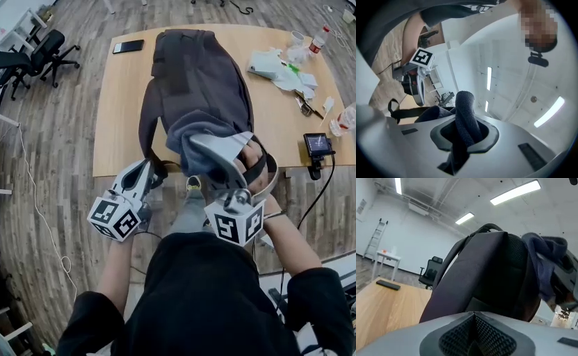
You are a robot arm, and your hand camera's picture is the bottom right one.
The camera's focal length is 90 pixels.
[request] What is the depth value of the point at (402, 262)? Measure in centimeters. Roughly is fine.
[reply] 398
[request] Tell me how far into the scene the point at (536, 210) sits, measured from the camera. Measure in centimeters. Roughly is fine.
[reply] 259
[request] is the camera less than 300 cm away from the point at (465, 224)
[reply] No
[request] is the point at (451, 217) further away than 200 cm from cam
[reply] Yes
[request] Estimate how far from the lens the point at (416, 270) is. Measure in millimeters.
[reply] 4337
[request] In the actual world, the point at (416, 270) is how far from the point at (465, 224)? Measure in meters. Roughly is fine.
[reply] 3.45
